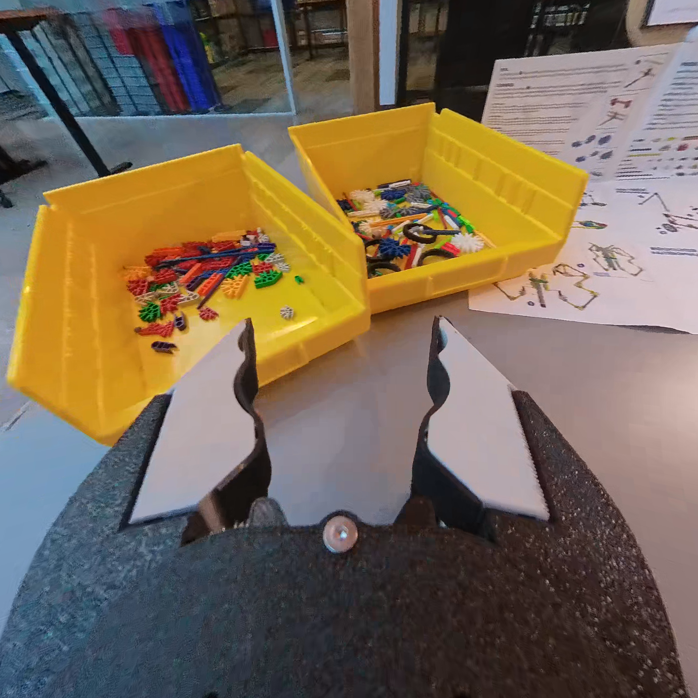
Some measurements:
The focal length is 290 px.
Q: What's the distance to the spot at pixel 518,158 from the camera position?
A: Around 303 mm.
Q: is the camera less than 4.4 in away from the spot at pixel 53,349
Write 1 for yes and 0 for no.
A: 0
